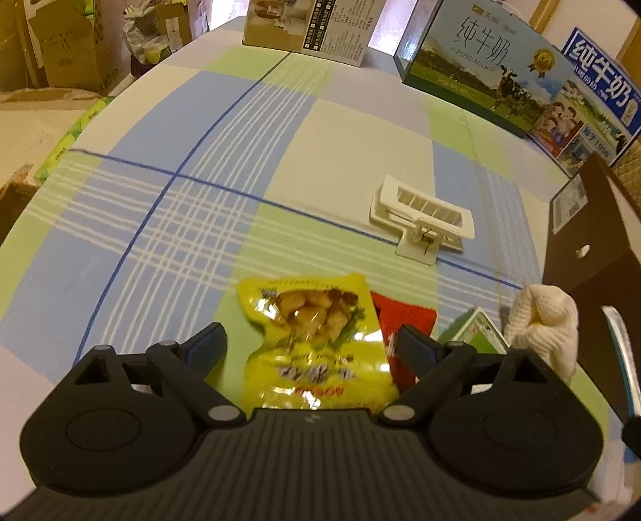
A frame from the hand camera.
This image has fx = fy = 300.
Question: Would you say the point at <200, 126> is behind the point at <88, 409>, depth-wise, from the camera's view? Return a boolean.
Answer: true

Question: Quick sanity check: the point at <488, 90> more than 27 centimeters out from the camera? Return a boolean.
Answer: true

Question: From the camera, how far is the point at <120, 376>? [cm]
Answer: 6.7

